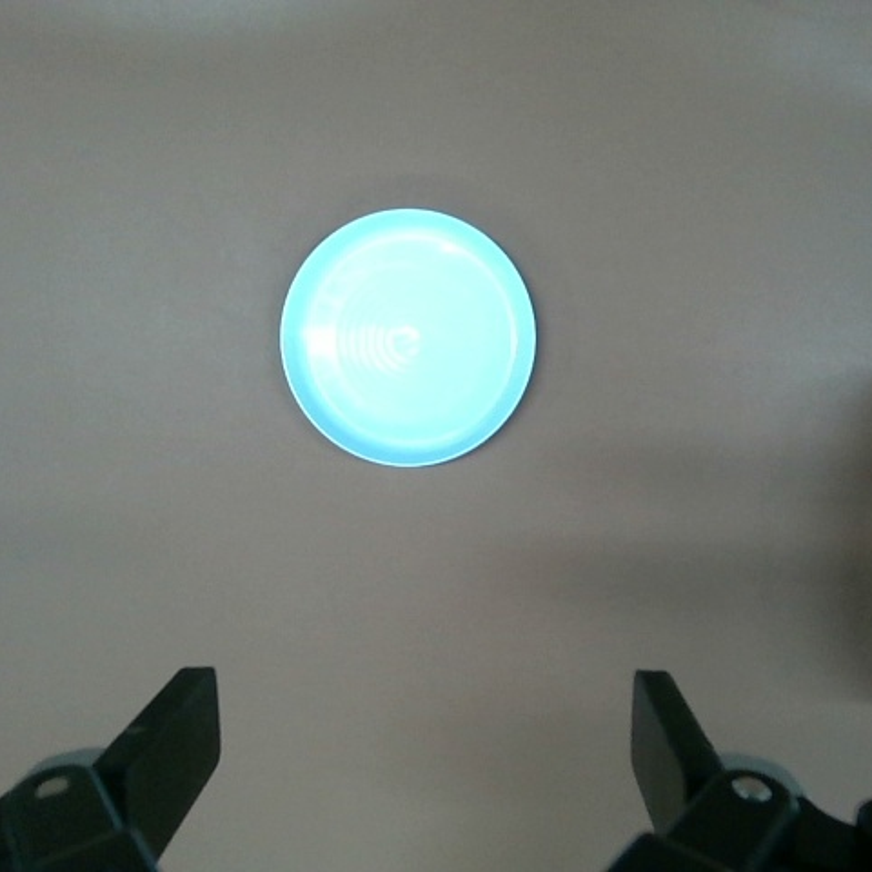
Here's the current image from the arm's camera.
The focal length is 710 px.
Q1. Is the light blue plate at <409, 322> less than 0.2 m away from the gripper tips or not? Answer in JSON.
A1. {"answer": false}

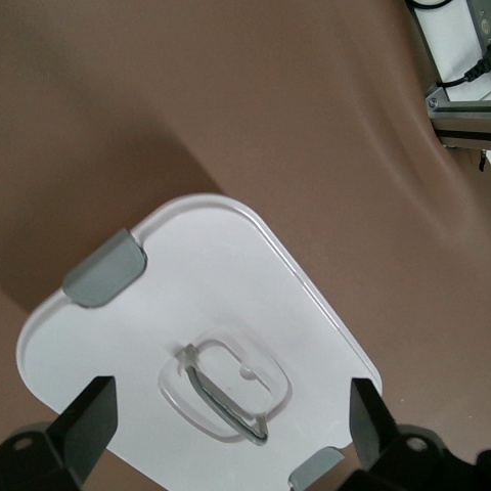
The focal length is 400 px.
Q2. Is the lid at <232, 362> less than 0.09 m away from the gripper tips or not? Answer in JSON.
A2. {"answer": false}

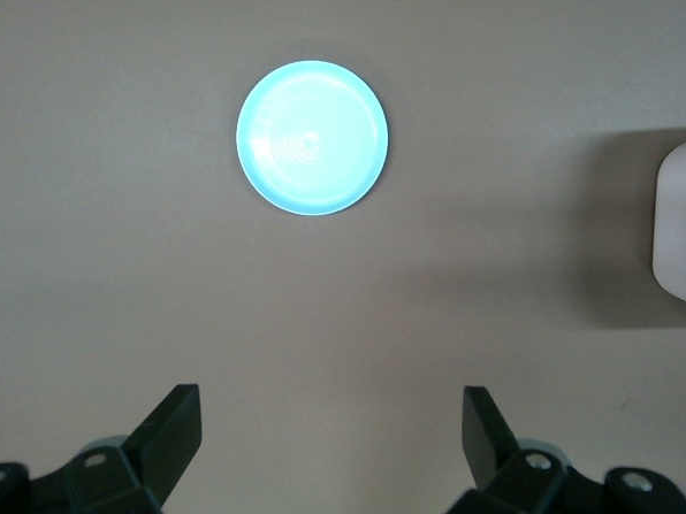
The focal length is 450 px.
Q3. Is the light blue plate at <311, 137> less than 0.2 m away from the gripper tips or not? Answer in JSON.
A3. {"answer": false}

